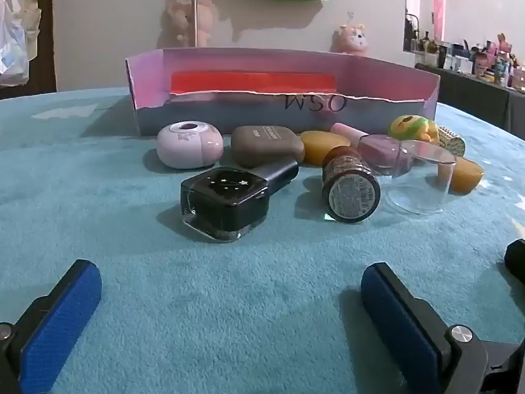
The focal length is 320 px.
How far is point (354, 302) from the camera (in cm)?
10.3
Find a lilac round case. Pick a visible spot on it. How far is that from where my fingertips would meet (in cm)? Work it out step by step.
Where the fingertips would meet: at (228, 257), depth ≈ 13.1 cm
Lilac round case: at (189, 145), depth ≈ 19.9 cm
Forward = object depth - fingertip depth = 19.9 - 13.1 = 6.8 cm
Right of the fingertips ≈ -2.5 cm
Down from the fingertips ≈ -5.3 cm
Straight-line distance = √(forward² + right² + down²) = √(6.8² + (-2.5)² + (-5.3)²) = 9.0 cm
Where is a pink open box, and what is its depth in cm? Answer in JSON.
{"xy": [284, 104], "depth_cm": 26.0}
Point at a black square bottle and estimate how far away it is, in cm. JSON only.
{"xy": [227, 202], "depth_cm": 13.3}
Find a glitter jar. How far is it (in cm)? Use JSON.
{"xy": [350, 186], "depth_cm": 14.7}
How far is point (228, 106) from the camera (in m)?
0.26
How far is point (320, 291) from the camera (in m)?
0.11
